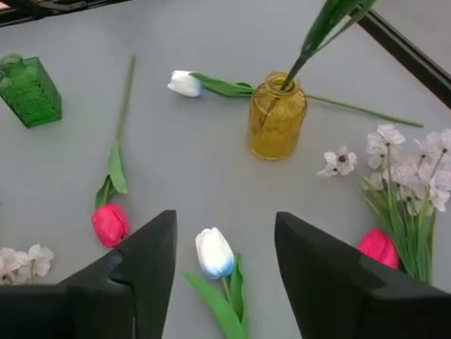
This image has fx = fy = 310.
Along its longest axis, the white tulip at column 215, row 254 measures 4.7cm.
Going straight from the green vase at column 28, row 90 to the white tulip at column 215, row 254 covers 30.3cm.
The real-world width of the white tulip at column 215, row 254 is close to 3.2cm.
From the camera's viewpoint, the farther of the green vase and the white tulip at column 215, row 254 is the green vase.
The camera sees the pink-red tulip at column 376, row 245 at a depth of 28.9cm.
